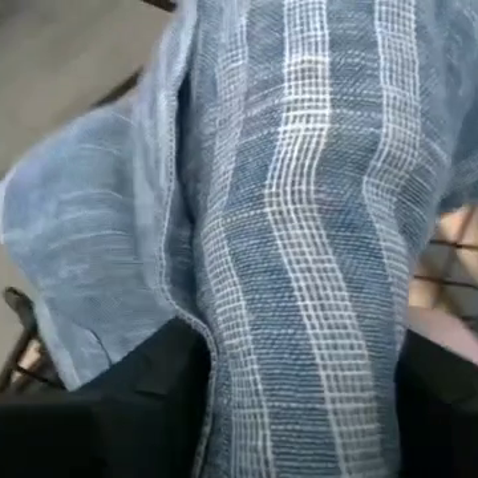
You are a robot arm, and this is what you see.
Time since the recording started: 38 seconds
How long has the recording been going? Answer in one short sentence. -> The recording has been going for 38 seconds.
What distance is the striped cloth near [299, 331] from the robot's fingertips? -> 3.9cm
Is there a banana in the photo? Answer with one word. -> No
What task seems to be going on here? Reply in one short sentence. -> The gripper seems to be picking up or moving a piece of cloth.
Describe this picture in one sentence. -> A close-up of blue fabric with white woven stripes held between dark gripper fingers, with thin dark wire or bars partly visible behind it.
